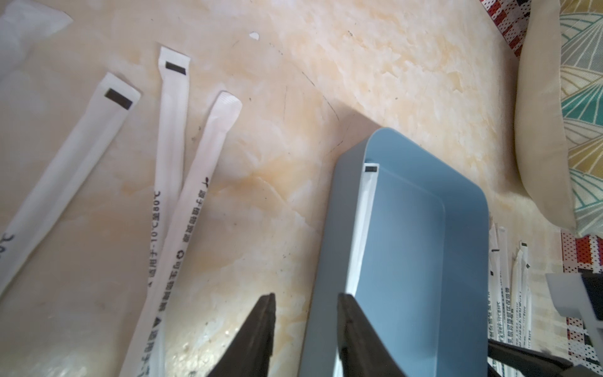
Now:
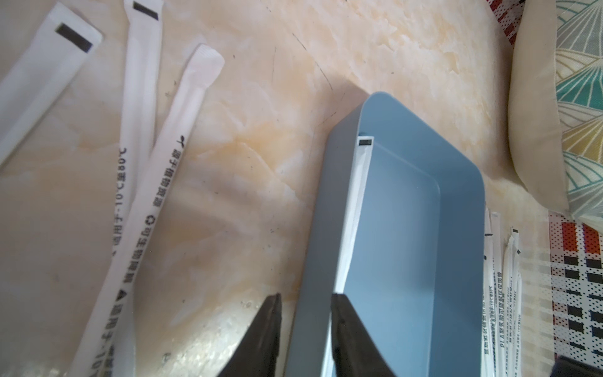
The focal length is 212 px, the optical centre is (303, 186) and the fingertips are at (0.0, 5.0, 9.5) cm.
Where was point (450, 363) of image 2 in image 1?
out of view
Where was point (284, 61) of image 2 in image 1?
[295, 98]
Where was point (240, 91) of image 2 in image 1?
[256, 130]
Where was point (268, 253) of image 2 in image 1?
[281, 277]
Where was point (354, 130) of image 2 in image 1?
[360, 161]
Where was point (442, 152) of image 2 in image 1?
[444, 175]
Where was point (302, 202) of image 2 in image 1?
[312, 227]
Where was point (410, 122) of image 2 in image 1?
[413, 151]
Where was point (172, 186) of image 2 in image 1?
[198, 222]
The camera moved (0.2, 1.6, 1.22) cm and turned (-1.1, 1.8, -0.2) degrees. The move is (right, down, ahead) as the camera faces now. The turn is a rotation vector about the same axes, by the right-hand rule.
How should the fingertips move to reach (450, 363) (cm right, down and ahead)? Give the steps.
Match in image 1: out of view, so can't triangulate
Depth ≈ 19.9 cm
Right of the camera ≈ 13.8 cm
Down from the camera ≈ 15.7 cm
Offset = (right, down, depth) − fingertips = (13.8, 15.7, 19.9) − (0.0, 5.0, 9.5) = (13.8, 10.7, 10.4) cm
Between the fingers? no
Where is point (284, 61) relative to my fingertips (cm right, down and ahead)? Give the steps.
Match in image 1: (295, 98)
Lens distortion: small
With the camera's turn undone = (295, 98) rotated by (1.1, -1.8, 0.2) degrees = (289, 93)
Disparity in y = 93 − 61 = 32 px
Pixels from centre = 93 − 186 = -93 px
Depth = (focal length × move down − pixels from centre × move ahead) ÷ disparity = (212 × 1.6 − (-93) × 1.22) ÷ 32 = (339.2 − (-113.46)) ÷ 32 = 452.66 ÷ 32 = 14.1 cm
Right of the camera ≈ -1.3 cm
Down from the camera ≈ -7.8 cm
Offset = (right, down, depth) − fingertips = (-1.3, -7.8, 14.1) − (0.0, 5.0, 9.5) = (-1.3, -12.8, 4.6) cm
Between the fingers? no
